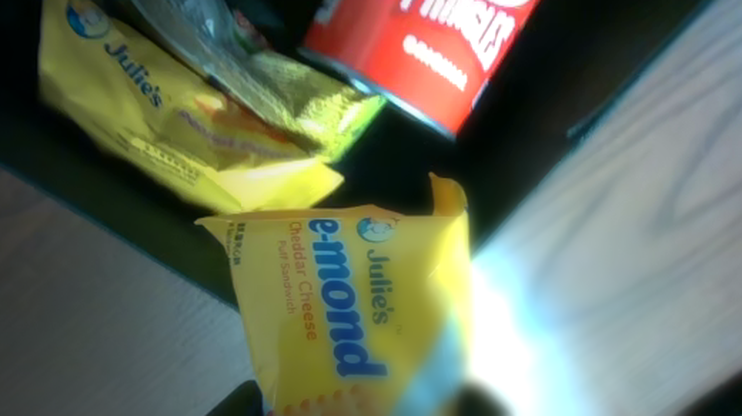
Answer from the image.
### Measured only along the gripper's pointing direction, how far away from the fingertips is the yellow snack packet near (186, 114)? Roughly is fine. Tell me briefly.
Still 9 cm.

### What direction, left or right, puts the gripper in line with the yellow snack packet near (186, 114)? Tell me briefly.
From what I can see, left.

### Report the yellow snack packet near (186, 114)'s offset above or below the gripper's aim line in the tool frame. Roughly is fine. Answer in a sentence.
The yellow snack packet near (186, 114) is 4 cm up.

